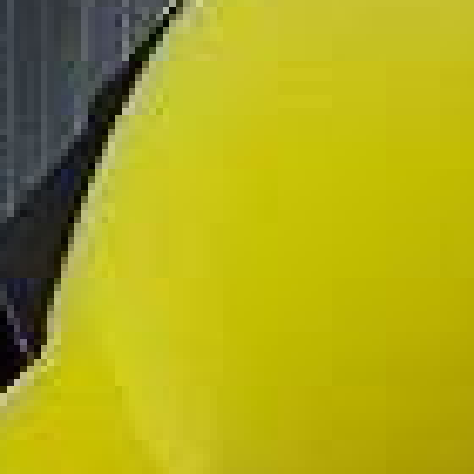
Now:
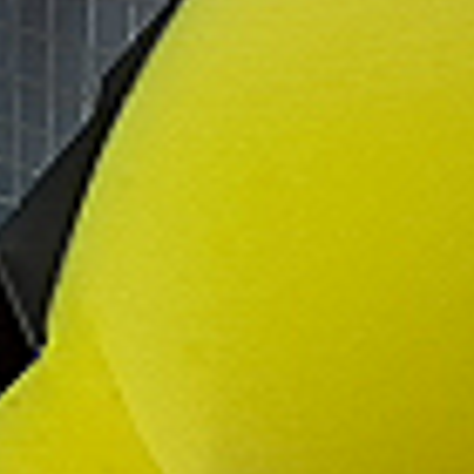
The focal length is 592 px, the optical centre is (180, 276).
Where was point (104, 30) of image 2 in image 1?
[98, 43]
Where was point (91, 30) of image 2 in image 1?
[83, 42]
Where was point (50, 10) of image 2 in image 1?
[44, 22]
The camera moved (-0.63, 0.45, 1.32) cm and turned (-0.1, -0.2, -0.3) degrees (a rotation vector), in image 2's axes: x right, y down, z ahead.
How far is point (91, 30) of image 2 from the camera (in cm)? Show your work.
Match in image 1: (83, 42)
Lens distortion: small
Corrected for the turn = (83, 42) rotated by (0.1, 0.2, 0.3) degrees = (86, 40)
Disparity in y = 40 − 30 = 10 px
Pixels from centre = 40 − 276 = -236 px
Depth = (focal length × move down − pixels from centre × move ahead) ÷ disparity = (592 × 0.45 − (-236) × 1.32) ÷ 10 = (266.4 − (-311.52)) ÷ 10 = 577.92 ÷ 10 = 57.8 cm
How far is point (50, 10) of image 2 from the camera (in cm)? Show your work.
Match in image 1: (44, 22)
Lens distortion: small
Corrected for the turn = (44, 22) rotated by (0.1, 0.2, 0.3) degrees = (47, 20)
Disparity in y = 20 − 10 = 10 px
Pixels from centre = 20 − 276 = -256 px
Depth = (focal length × move down − pixels from centre × move ahead) ÷ disparity = (592 × 0.45 − (-256) × 1.32) ÷ 10 = (266.4 − (-337.92)) ÷ 10 = 604.32 ÷ 10 = 60.4 cm
